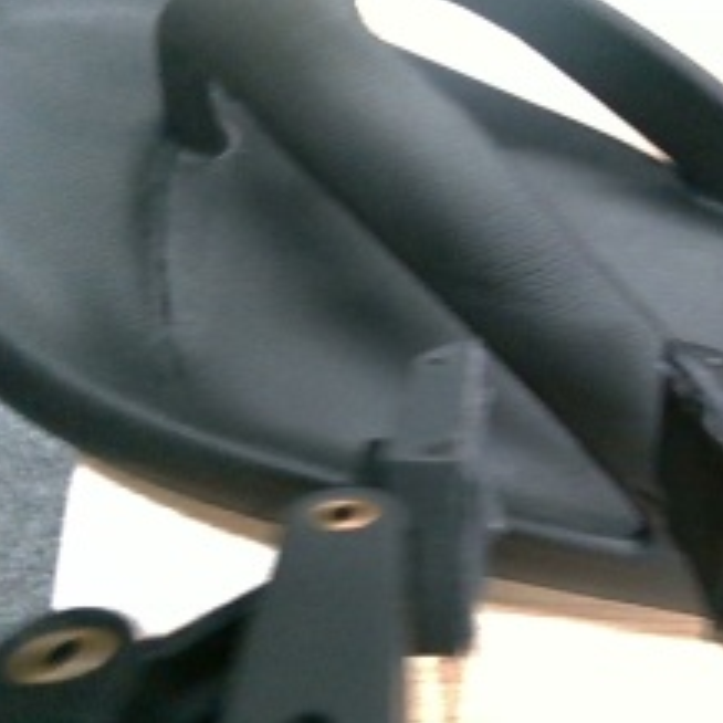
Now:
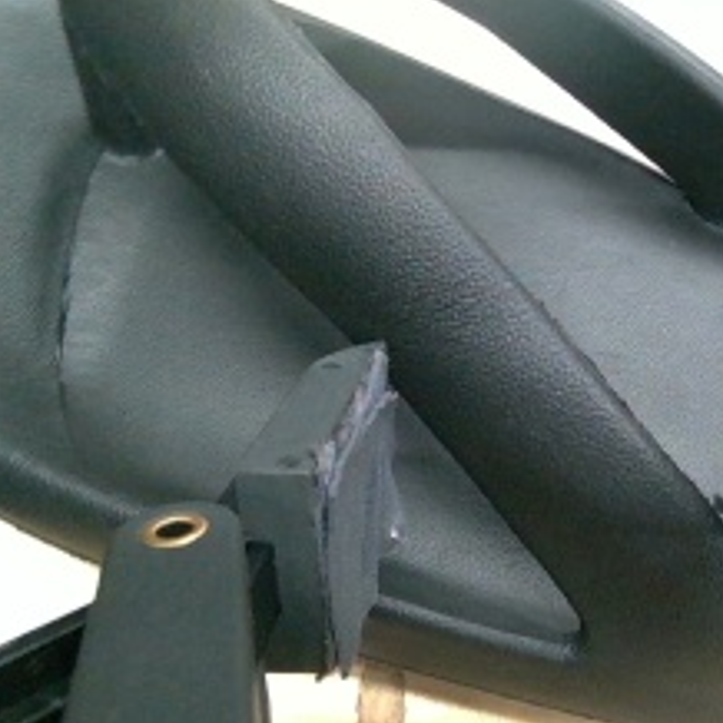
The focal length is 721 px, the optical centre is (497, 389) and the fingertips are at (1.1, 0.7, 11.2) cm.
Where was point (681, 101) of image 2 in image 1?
[682, 96]
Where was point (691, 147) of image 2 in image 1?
[689, 135]
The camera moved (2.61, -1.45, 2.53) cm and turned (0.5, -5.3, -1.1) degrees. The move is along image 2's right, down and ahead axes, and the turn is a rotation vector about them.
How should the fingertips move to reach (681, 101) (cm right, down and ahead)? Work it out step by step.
Match in image 1: (682, 96)
Lens distortion: small
Without the rotation = (682, 96) rotated by (-0.5, 5.3, 1.1) degrees = (760, 99)
Disparity in x = 760 - 681 = 79 px
Pixels from centre = 760 - 497 = 263 px
Depth = (focal length * move right - pixels from centre * move ahead) / disparity = (721 * 2.61 - 263 * 2.53) / 79 = (1881.81 - 665.39) / 79 = 1216.42 / 79 = 15.4 cm
Right of the camera = (x - centre x) * depth / focal length = (681 - 497) * 15.4 / 721 = 3.9 cm
Down from the camera = (y - centre y) * depth / focal length = (101 - 389) * 15.4 / 721 = -6.2 cm
From the fingertips = (right, down, depth) - fingertips = (3.9, -6.2, 15.4) - (1.1, 0.7, 11.2) = (2.8, -6.9, 4.2) cm
Is that point where the fingertips would close? no
